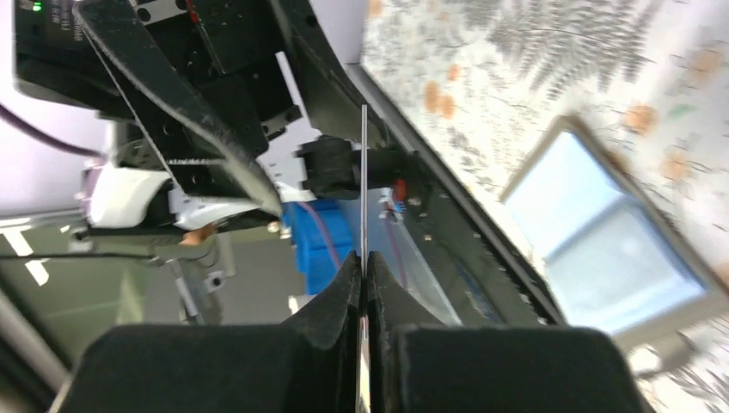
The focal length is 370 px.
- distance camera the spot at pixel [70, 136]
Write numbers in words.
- Twenty-six inches.
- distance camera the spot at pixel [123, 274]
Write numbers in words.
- One hundred sixteen inches.
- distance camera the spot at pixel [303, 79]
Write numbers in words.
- Eight inches.
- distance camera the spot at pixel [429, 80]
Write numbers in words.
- Eighteen inches.
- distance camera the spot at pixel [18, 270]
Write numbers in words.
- One hundred four inches.
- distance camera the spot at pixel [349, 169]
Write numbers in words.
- Twenty inches.
